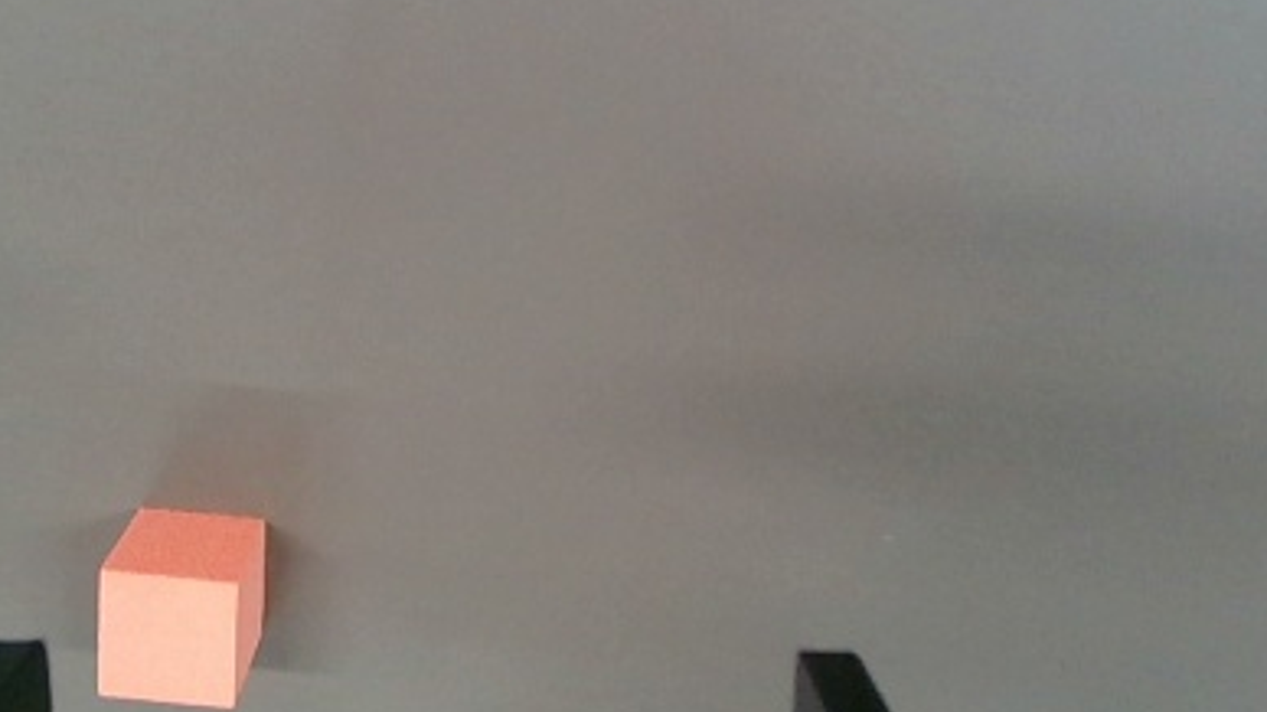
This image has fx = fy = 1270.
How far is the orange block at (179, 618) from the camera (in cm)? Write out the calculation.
Actual size ≈ 8.4 cm
Edge pixels: (172, 702), (190, 510)
Size in the image = √((190 - 172)² + (702 - 510)²) = 193 px
Distance from the camera = focal length × actual size / size in the image = 1270 × 8.4 / 193 = 55.3 cm
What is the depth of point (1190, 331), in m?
0.567
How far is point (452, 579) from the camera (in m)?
0.603
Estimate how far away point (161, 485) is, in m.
0.592
